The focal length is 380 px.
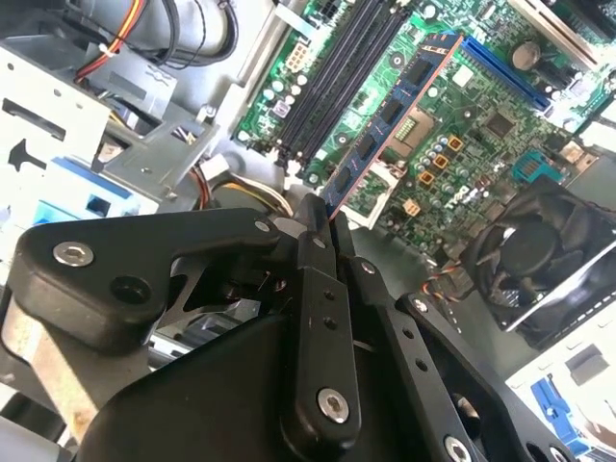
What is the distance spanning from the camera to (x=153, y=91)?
10.62 inches

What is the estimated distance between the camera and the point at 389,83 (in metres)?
0.306

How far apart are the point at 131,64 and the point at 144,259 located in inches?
9.37

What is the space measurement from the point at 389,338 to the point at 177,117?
274mm

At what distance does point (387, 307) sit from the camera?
0.319 feet

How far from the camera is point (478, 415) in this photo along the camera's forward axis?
0.290 ft

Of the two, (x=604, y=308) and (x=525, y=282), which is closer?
(x=604, y=308)

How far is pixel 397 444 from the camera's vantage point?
0.223ft

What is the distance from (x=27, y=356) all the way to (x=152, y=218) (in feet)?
0.117

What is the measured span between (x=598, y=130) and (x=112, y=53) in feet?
1.225

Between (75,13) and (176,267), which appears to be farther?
(75,13)

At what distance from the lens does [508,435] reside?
0.257 feet

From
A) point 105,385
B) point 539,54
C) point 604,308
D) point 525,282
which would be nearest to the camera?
point 105,385

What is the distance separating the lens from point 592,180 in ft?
0.942

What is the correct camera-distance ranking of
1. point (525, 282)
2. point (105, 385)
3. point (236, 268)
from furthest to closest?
1. point (525, 282)
2. point (236, 268)
3. point (105, 385)

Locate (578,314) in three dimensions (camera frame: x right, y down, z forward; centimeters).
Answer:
(16.6, 5.1, 23.0)

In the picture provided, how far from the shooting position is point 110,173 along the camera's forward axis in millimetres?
196

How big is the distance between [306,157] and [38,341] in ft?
0.926

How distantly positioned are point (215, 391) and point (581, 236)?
0.832 feet

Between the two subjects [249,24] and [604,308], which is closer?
[604,308]

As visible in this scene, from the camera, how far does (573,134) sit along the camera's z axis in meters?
0.320

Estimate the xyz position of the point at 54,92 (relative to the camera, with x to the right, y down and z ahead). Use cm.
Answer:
(-11.6, -6.3, 17.3)

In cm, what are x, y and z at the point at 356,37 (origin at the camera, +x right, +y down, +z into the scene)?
(3.7, -14.6, 28.5)
